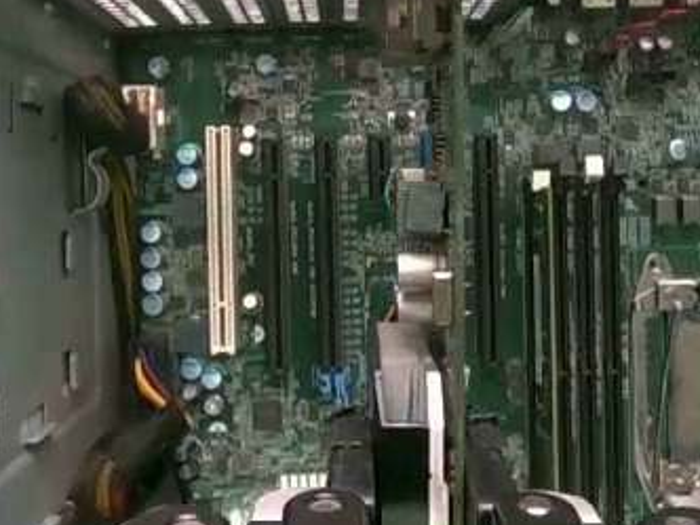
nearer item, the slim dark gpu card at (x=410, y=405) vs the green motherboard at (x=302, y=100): the slim dark gpu card
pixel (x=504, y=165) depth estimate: 32.3 cm
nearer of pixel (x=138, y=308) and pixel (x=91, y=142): pixel (x=91, y=142)
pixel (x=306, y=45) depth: 31.9 cm
